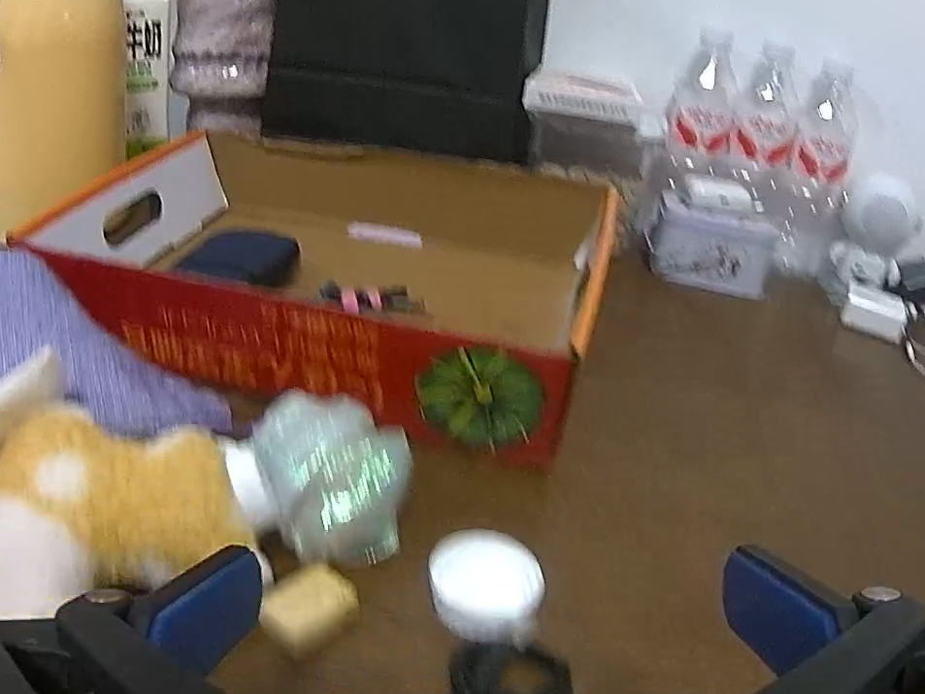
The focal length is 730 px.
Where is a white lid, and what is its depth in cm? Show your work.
Position in the image: (488, 585)
Edge pixels: (431, 585), (544, 585)
Apparent size = 544 - 431 = 113 px
Actual size: about 4.1 cm
Depth = focal length * actual size / apparent size = 730 * 4.1 / 113 = 26.5 cm
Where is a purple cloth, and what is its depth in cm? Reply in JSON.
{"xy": [9, 310], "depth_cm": 26.3}
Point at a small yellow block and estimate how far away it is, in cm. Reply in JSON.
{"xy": [311, 604], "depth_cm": 23.8}
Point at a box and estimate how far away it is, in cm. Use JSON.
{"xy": [505, 252], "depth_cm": 52.6}
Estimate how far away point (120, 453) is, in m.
0.226
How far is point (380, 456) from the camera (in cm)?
26.6
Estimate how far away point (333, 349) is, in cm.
32.6
